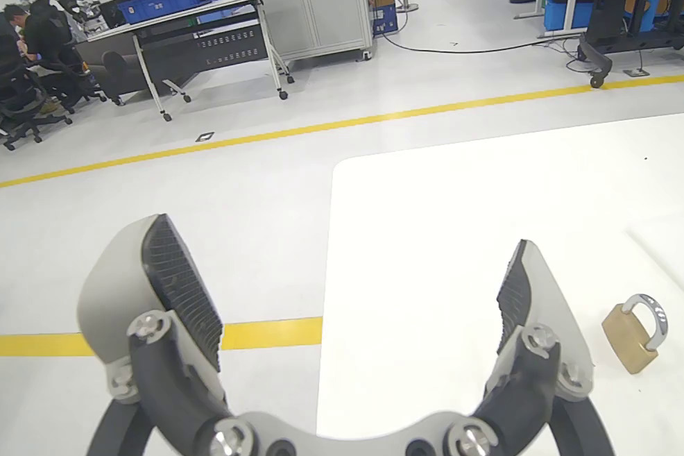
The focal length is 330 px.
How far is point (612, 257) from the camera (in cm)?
32.2
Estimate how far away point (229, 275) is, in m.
1.45
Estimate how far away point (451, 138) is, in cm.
192.1
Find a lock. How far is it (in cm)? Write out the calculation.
Position in the image: (635, 334)
Endpoints: (621, 303), (656, 357)
Apparent span = sqrt((656 - 621)**2 + (357 - 303)**2) = 64 px
Real span ~ 4.4 cm
Distance = focal length * real span / apparent span = 330 * 4.4 / 64 = 22.7 cm
